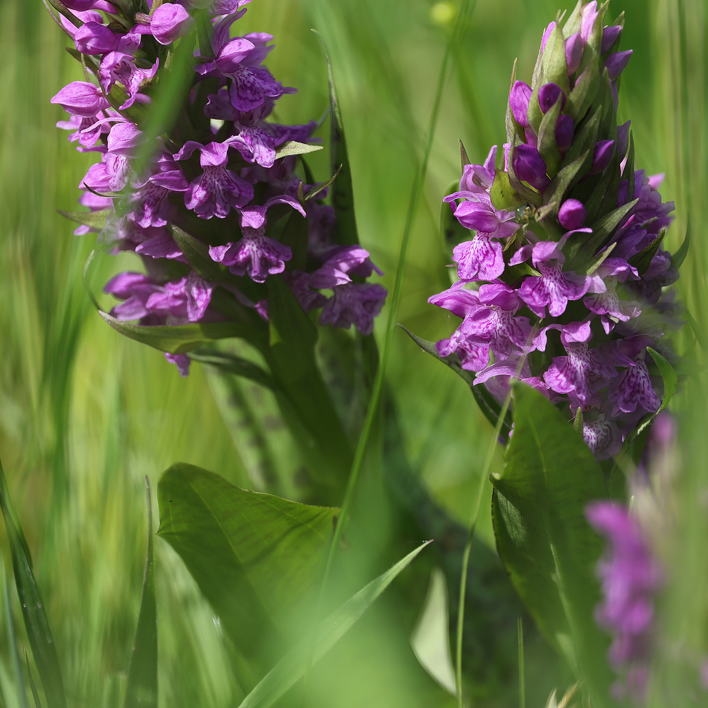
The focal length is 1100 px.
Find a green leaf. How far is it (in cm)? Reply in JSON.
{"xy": [553, 530], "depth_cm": 17.6}
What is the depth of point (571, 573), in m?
0.18
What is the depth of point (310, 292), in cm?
20.4
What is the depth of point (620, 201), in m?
0.18
